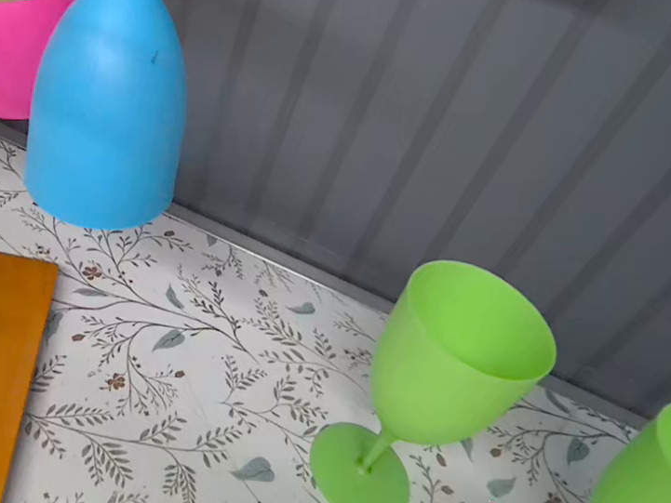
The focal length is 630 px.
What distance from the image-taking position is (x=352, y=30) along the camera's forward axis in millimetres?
526

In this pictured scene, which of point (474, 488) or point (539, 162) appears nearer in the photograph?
point (474, 488)

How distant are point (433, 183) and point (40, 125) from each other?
381mm

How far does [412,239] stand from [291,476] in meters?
0.251

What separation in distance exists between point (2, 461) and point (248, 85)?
36.2cm

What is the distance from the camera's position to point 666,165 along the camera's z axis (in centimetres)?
55.2

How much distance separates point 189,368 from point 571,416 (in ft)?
1.116

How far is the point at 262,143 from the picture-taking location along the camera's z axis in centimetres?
59.3

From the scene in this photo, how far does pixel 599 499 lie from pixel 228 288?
0.304 metres

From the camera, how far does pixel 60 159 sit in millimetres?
276

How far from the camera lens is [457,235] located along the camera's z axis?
0.614 m

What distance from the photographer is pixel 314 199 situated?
0.618 m

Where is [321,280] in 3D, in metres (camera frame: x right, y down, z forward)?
(-0.020, 0.026, 0.622)

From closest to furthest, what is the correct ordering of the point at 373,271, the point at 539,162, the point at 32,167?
the point at 32,167, the point at 539,162, the point at 373,271

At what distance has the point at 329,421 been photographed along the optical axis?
50.6 cm

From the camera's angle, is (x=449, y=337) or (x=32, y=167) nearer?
(x=32, y=167)

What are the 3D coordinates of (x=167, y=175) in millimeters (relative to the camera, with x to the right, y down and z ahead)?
(-87, -37, 309)

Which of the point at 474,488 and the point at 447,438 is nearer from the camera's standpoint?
the point at 447,438

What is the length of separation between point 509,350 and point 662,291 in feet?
0.821

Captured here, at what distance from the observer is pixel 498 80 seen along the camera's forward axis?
0.532 metres

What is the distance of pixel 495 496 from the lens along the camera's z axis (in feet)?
1.717

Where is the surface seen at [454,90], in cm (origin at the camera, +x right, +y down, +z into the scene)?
(8.5, -11.9, 54.2)

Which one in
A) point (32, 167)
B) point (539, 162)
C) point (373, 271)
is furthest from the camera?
point (373, 271)
